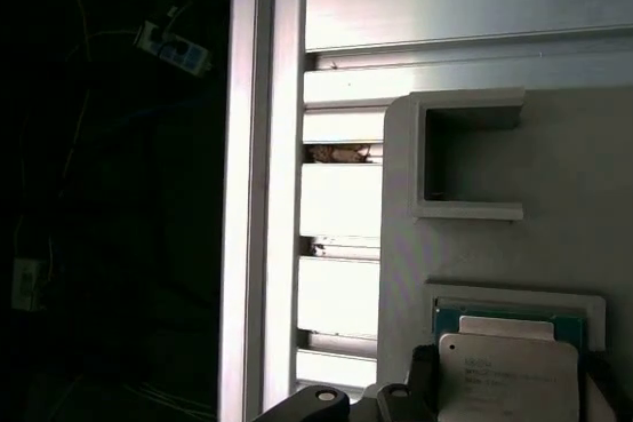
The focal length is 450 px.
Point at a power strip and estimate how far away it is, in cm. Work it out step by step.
Position in the image: (192, 61)
Opposite edges: (167, 62), (179, 37)
Size in pixels = √((179 − 167)² + (62 − 37)²) = 28 px
Real size ≈ 6.8 cm
Distance from the camera = focal length × real size / size in pixels = 450 × 6.8 / 28 = 109.3 cm
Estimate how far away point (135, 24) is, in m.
1.135
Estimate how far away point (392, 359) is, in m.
0.164
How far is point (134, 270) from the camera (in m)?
1.127
